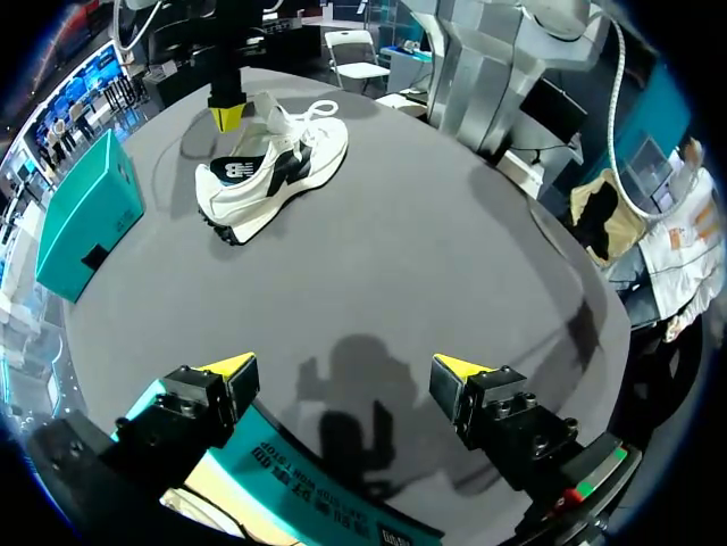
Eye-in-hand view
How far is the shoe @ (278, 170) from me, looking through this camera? 29.1 cm
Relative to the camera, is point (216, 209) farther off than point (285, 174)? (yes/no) No
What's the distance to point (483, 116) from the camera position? 59.7 cm
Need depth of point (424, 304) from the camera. 30.2 cm
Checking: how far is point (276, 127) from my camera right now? 25.7 cm
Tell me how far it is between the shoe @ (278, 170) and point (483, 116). 72.3 cm
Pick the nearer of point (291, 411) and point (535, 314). Point (291, 411)
